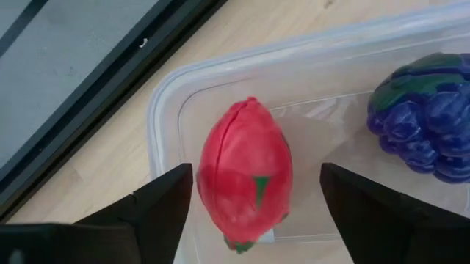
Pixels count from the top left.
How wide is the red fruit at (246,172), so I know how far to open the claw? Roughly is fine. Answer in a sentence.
I'd estimate 5 cm.
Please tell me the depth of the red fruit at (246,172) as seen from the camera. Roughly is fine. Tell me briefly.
Looks like 10 cm.
